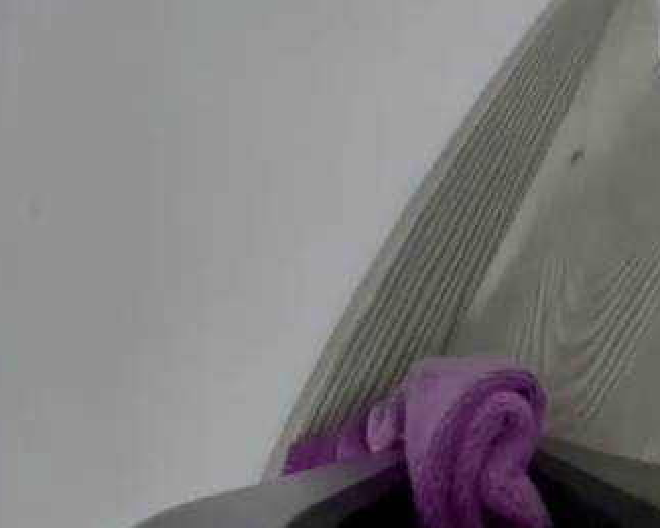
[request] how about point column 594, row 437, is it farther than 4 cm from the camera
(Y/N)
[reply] Y
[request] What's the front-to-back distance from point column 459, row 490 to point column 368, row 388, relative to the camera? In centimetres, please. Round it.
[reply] 6 cm
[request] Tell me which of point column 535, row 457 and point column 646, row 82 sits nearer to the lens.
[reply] point column 535, row 457
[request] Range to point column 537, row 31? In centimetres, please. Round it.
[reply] 13 cm
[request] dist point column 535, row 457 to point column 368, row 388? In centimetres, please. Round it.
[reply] 7 cm
